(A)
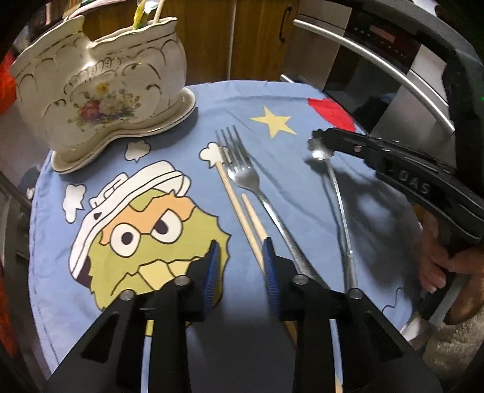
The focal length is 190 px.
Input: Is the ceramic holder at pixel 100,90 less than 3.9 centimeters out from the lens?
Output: No
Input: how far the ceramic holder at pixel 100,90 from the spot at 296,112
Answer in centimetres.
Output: About 22.3 centimeters
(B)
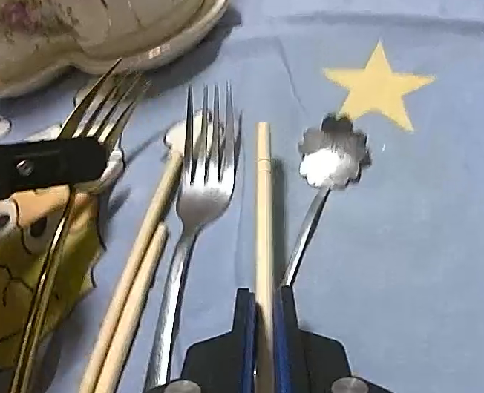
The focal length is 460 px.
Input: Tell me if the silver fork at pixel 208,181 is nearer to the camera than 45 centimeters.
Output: Yes
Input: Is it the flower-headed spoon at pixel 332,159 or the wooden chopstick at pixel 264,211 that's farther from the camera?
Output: The flower-headed spoon
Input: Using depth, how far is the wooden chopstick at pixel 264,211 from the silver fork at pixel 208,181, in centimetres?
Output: About 4.4 centimeters
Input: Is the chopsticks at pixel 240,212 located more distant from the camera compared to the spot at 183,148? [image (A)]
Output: No
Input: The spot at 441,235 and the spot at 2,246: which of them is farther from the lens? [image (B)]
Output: The spot at 2,246
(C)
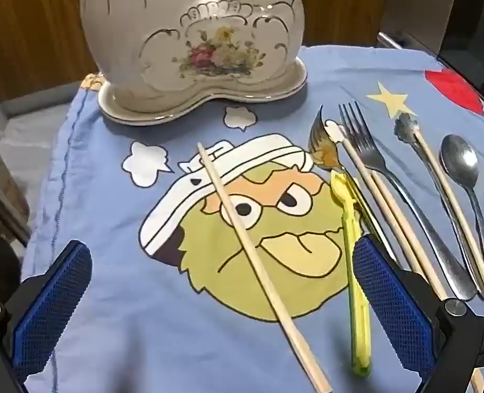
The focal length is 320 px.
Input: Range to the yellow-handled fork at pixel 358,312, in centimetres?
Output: About 16.4 centimeters
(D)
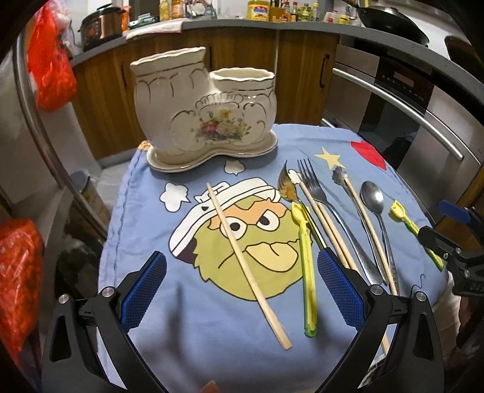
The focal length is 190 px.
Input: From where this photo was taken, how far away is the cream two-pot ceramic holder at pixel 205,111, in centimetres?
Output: About 18.2 centimeters
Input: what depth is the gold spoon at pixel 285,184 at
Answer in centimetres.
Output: About 23.1 centimeters
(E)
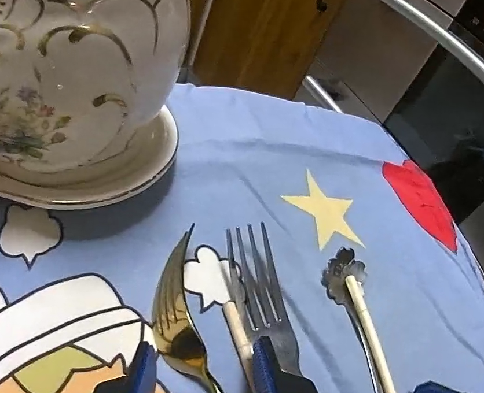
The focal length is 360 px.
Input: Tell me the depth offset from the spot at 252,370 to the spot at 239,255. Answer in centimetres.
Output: About 4.8 centimeters
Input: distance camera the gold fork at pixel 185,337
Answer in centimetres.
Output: About 12.2 centimeters
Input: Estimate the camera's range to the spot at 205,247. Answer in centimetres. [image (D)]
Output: About 17.3 centimeters
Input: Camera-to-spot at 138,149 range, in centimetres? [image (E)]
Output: About 14.8 centimeters
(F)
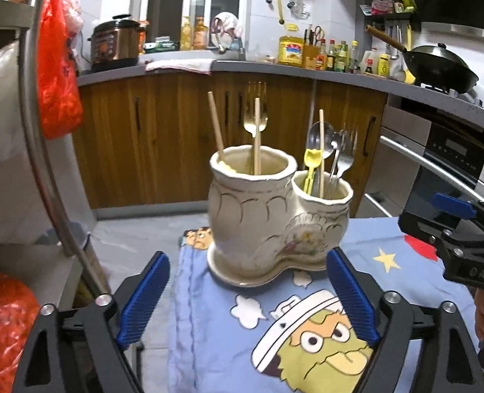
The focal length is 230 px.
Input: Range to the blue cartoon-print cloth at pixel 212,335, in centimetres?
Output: About 20.6 centimeters
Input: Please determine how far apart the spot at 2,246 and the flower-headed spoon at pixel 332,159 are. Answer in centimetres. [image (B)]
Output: About 16.0 centimeters
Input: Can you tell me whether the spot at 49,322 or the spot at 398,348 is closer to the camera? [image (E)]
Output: The spot at 49,322
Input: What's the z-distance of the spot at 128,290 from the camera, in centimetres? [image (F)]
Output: About 7.7 centimeters
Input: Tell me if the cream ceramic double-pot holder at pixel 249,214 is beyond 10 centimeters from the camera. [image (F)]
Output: Yes
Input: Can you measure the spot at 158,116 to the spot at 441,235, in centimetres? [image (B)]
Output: About 14.7 centimeters
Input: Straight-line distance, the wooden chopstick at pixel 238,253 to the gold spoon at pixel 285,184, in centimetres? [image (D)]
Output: About 11.1 centimeters
